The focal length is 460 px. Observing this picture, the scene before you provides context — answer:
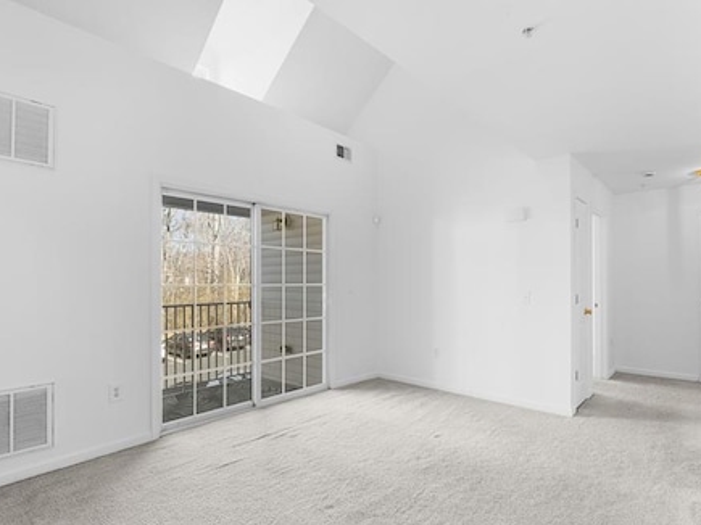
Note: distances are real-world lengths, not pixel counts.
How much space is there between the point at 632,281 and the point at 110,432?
5.89 metres

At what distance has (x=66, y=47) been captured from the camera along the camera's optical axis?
311cm

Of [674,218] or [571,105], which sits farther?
[674,218]

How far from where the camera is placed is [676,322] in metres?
5.40

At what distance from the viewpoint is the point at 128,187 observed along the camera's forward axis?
11.1 feet

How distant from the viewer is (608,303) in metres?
5.61

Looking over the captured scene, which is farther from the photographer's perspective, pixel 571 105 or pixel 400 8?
pixel 571 105

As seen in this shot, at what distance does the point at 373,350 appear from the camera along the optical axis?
5.54 m

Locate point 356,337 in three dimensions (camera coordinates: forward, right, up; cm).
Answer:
(532, 8, -87)

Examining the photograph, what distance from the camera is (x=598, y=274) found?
5.42 metres

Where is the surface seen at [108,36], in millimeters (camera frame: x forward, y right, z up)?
(3575, -1810, 1692)

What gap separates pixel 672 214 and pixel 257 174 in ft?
15.9

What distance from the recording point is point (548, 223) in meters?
4.25

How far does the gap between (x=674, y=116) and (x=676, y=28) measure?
1284mm

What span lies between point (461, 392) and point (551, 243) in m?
1.77

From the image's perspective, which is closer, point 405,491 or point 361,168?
point 405,491

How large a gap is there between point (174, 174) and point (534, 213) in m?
3.19

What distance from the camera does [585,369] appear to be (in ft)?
14.7

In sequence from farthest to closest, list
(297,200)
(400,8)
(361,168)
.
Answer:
(361,168)
(297,200)
(400,8)

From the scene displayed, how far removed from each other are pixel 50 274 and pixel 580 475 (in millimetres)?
3536

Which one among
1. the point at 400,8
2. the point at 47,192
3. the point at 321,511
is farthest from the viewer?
the point at 47,192

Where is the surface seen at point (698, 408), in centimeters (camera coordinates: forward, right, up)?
(413, 319, -134)

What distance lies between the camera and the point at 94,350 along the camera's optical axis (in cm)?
316
